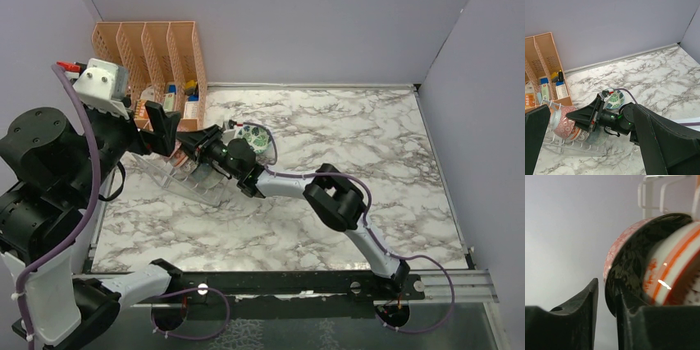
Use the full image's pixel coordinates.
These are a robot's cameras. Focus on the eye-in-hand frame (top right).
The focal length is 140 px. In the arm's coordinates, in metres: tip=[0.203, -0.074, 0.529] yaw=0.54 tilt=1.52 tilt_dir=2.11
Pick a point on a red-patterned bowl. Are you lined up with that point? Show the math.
Red-patterned bowl: pixel (562, 122)
Going straight down, the gripper lands at: (600, 173)
Offset right in the picture ≈ -0.114 m
Offset up in the picture ≈ 0.114 m
Picture right, in the arm's axes = (cos(yaw), sin(yaw)) = (cos(0.54), sin(0.54)) = (0.858, 0.514)
Picture up, in the arm's axes = (-sin(yaw), cos(yaw)) = (-0.514, 0.858)
Move = offset right * picture right + offset up * picture up = -0.114 * (0.858, 0.514) + 0.114 * (-0.514, 0.858) = (-0.156, 0.039) m
New position = tip + move = (0.203, -0.074) + (-0.156, 0.039) = (0.047, -0.035) m
Length of the move = sqrt((-0.156)^2 + 0.039^2) = 0.161 m
Lined up (within 0.02 m)? 0.161 >= 0.02, so no
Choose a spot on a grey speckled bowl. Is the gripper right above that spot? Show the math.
Grey speckled bowl: pixel (598, 138)
Going straight down, the gripper lands at: (600, 173)
Offset right in the picture ≈ -0.003 m
Offset up in the picture ≈ 0.098 m
Picture right, in the arm's axes = (cos(yaw), sin(yaw)) = (cos(0.54), sin(0.54)) = (0.858, 0.514)
Picture up, in the arm's axes = (-sin(yaw), cos(yaw)) = (-0.514, 0.858)
Move = offset right * picture right + offset up * picture up = -0.003 * (0.858, 0.514) + 0.098 * (-0.514, 0.858) = (-0.053, 0.083) m
New position = tip + move = (0.203, -0.074) + (-0.053, 0.083) = (0.150, 0.009) m
Length of the move = sqrt((-0.053)^2 + 0.083^2) = 0.098 m
Lined up (within 0.02 m)? 0.098 >= 0.02, so no
